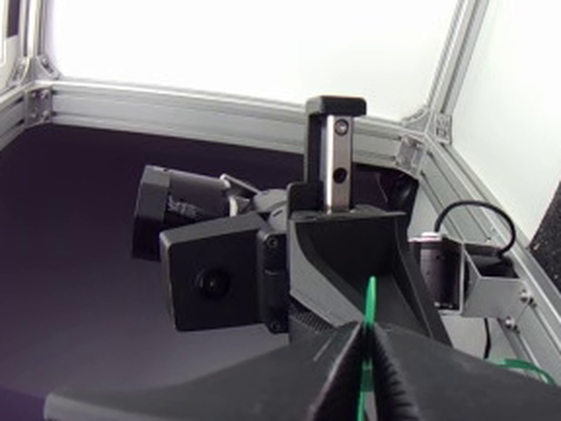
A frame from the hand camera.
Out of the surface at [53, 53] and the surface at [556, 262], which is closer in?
surface at [556, 262]

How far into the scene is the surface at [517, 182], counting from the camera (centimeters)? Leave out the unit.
50.1

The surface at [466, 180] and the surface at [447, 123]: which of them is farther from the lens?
surface at [447, 123]

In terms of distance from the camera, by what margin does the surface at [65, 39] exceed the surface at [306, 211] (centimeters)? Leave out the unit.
50.3

